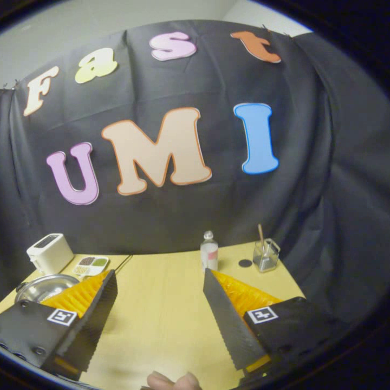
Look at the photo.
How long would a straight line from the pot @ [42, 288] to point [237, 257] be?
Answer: roughly 78.5 cm
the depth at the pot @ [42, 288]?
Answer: It's 35.6 cm away.
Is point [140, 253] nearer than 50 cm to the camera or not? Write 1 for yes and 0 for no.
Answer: 0
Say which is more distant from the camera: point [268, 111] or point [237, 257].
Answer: Farther: point [237, 257]
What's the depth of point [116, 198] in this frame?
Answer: Estimated at 64.4 cm.
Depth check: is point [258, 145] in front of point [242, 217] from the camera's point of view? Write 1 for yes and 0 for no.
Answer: 1
